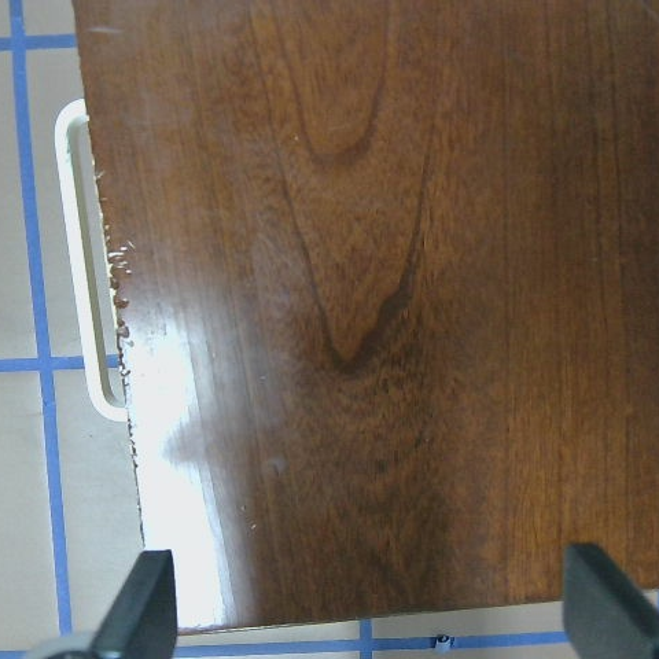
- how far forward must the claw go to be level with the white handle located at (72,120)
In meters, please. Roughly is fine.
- 0.18m
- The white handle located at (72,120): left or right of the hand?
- left
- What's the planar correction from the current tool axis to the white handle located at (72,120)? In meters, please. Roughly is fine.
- left by 0.14m, up by 0.15m
